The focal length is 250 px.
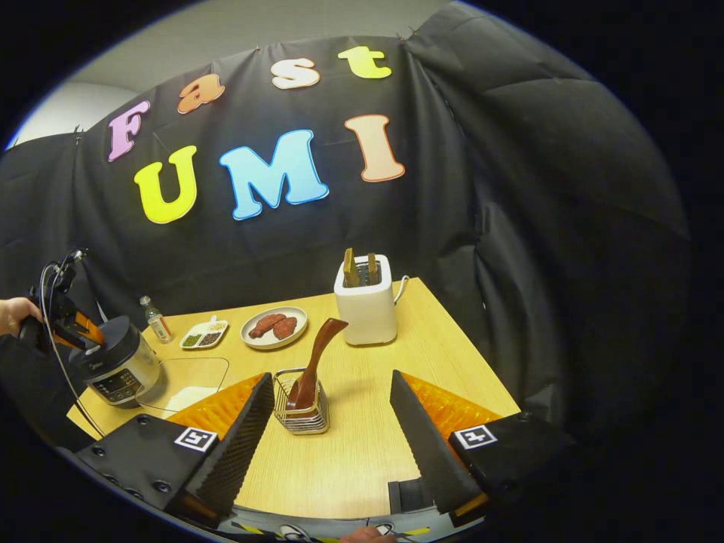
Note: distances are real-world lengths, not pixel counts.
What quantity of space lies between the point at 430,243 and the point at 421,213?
0.132 meters

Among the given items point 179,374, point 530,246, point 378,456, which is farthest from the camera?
point 530,246

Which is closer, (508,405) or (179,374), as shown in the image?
(508,405)

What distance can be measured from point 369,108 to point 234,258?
0.828 m

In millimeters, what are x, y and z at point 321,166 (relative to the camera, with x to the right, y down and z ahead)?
(-130, -417, 761)

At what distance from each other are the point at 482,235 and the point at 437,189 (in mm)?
257

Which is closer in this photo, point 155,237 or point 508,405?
point 508,405

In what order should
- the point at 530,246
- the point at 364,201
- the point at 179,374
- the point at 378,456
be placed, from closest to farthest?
the point at 378,456, the point at 179,374, the point at 530,246, the point at 364,201

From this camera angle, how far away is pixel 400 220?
870mm

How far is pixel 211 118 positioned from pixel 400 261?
0.988 meters

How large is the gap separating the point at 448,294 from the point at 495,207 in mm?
426

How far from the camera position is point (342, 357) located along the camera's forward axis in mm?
492

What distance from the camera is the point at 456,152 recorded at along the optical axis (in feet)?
2.557

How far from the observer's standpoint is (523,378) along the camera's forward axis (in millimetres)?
664

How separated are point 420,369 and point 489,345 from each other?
584 millimetres

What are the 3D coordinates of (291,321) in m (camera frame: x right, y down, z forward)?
(-0.197, 0.162, 0.649)

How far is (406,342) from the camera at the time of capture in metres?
0.507

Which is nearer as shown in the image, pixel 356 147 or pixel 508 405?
pixel 508 405

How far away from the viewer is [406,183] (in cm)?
83.3

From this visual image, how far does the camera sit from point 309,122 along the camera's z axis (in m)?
0.700

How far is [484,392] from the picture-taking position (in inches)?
12.81

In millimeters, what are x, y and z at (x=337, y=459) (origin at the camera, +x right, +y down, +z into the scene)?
(-23, 308, 247)

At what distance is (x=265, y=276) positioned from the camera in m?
0.842
